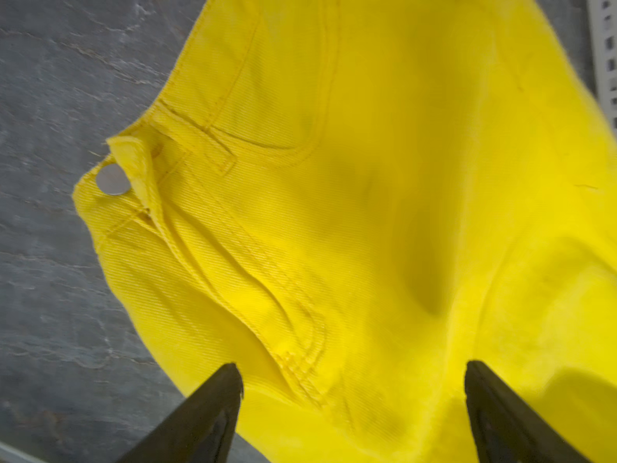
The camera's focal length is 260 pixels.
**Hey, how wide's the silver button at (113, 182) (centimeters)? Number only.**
1.5

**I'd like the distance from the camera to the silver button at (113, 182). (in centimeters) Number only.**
13.9

